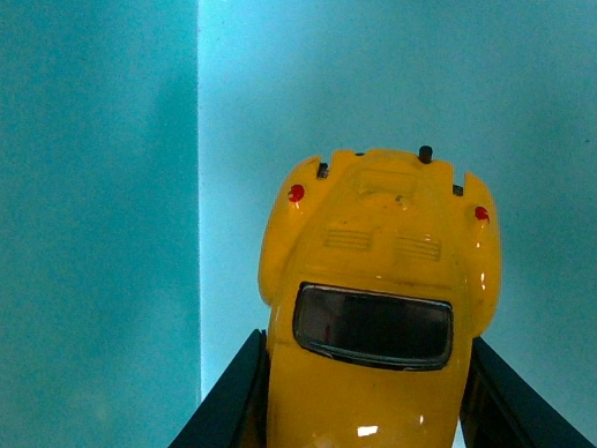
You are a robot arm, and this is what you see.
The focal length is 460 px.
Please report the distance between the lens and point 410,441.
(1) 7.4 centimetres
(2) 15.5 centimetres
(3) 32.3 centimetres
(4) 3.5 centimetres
(1)
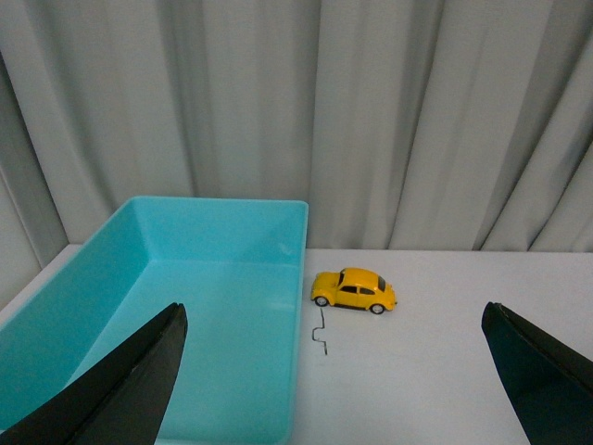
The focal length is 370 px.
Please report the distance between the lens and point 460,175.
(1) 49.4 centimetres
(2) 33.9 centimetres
(1)
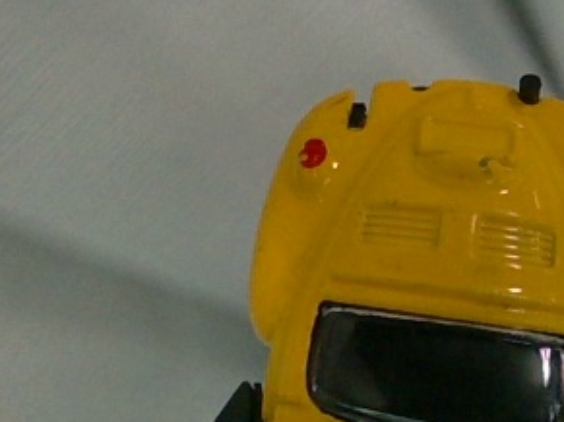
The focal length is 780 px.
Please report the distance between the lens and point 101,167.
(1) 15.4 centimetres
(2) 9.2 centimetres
(1)
